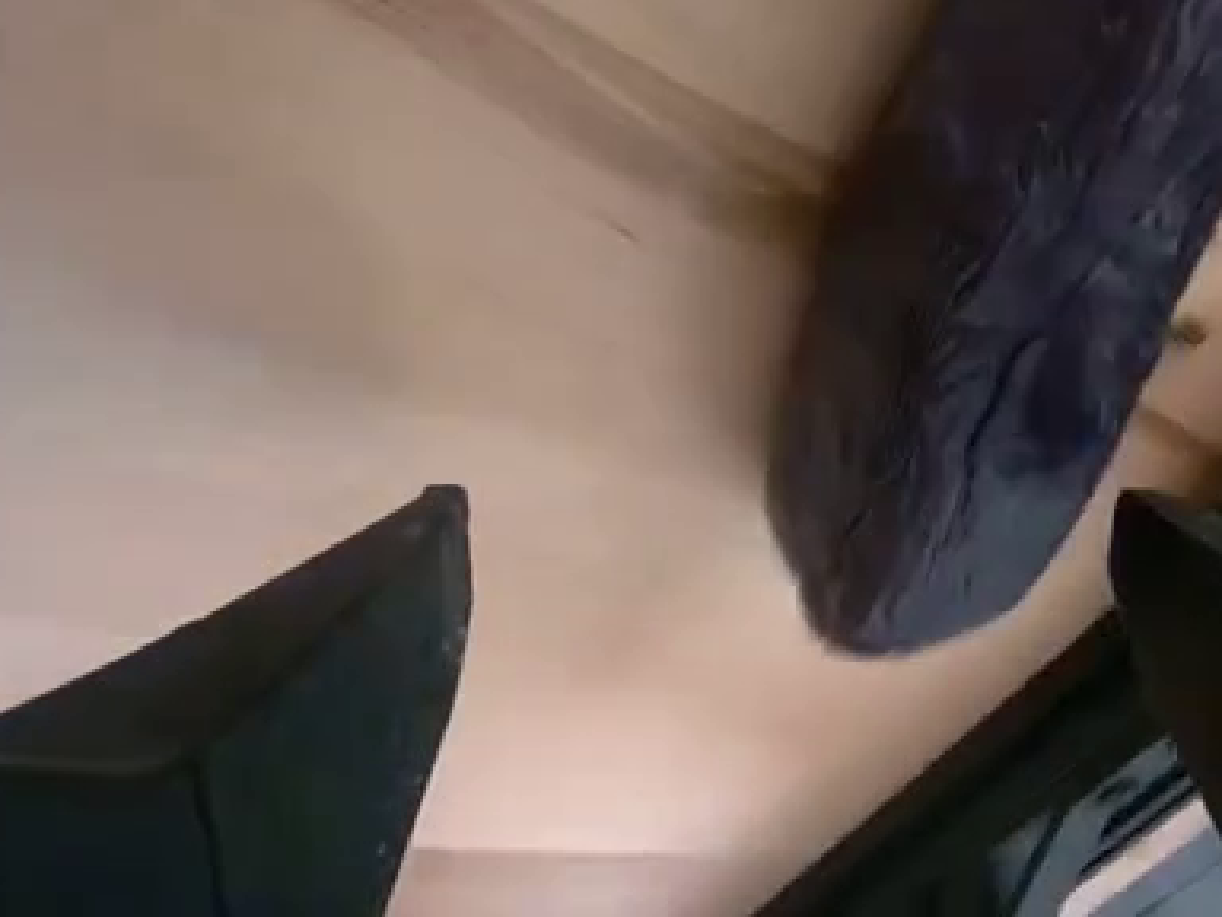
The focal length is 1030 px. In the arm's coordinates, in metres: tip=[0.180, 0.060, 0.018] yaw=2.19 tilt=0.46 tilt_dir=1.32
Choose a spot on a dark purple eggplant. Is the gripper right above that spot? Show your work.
Dark purple eggplant: at (1070, 218)
Spot straight below the gripper: (717, 342)
Offset right in the picture ≈ 0.030 m
Offset up in the picture ≈ 0.028 m
Picture right, in the arm's axes = (cos(yaw), sin(yaw)) = (cos(2.19), sin(2.19)) = (-0.580, 0.814)
Picture up, in the arm's axes = (-sin(yaw), cos(yaw)) = (-0.814, -0.580)
Move = offset right × picture right + offset up × picture up = 0.030 × (-0.580, 0.814) + 0.028 × (-0.814, -0.580) = (-0.040, 0.008) m
Goal = tip + move = (0.180, 0.060) + (-0.040, 0.008) = (0.140, 0.068) m
Distance to move = √((-0.040)² + 0.008²) = 0.041 m
Lined up (within 0.02 m)? 0.041 ≥ 0.02, so no
